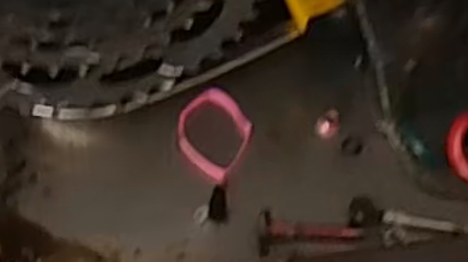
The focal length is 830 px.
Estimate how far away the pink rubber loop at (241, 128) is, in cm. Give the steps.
Edges: (182, 108), (242, 157)
Physical size ≈ 3.4 cm
Apparent size = √((242 − 182)² + (157 − 108)²) = 77 px
Depth = focal length × physical size ÷ apparent size = 830 × 3.4 ÷ 77 = 36.6 cm
